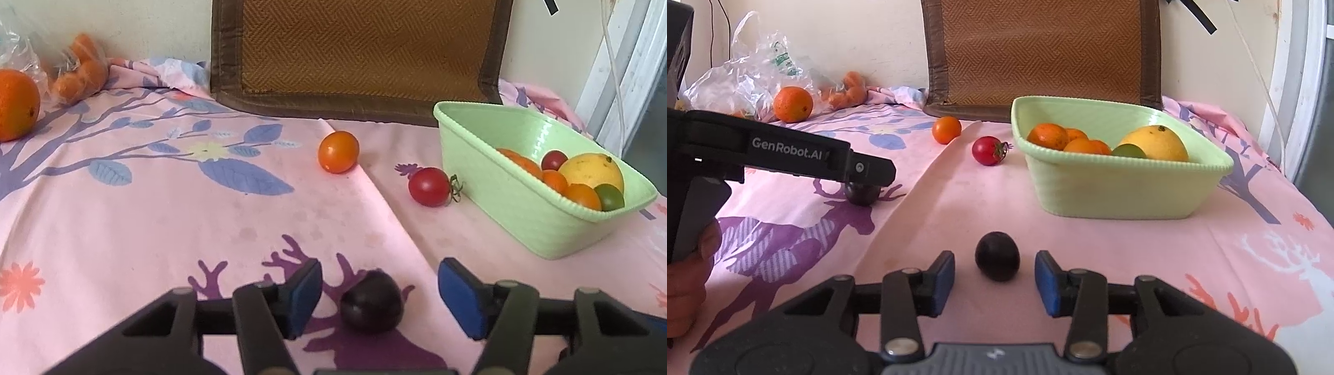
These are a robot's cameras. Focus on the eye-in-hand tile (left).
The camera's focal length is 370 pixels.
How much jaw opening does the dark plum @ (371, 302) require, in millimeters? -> 29 millimetres
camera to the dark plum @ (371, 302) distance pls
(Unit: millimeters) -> 151 millimetres
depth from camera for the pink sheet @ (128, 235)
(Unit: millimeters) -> 163 millimetres
